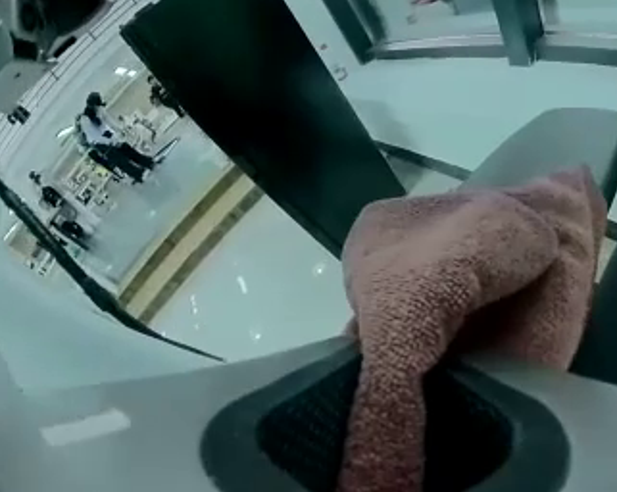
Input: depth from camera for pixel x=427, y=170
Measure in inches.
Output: 47.1 in
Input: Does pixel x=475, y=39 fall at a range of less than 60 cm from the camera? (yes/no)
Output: no
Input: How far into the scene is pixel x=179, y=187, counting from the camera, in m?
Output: 2.761 m
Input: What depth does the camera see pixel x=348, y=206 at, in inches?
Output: 42.8 in
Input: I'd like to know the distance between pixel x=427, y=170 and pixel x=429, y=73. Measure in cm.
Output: 44.5 cm
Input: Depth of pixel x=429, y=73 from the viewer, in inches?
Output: 35.0 in
